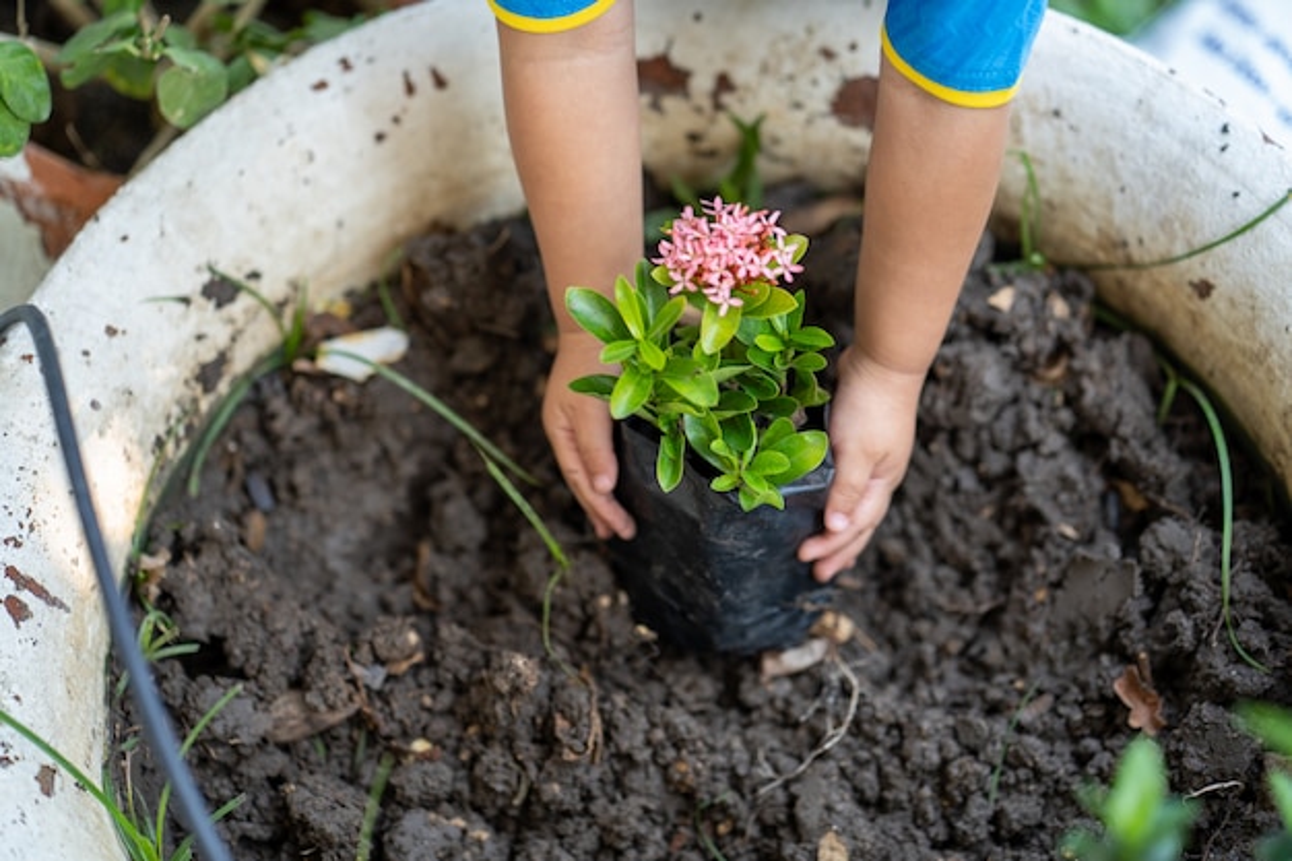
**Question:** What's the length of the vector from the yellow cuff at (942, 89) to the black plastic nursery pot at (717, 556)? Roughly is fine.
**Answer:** Around 25cm.

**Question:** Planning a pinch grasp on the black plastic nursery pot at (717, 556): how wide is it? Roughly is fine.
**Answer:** It measures about 12cm.

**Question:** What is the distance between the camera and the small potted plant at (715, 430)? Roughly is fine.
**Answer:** Maybe 100cm.

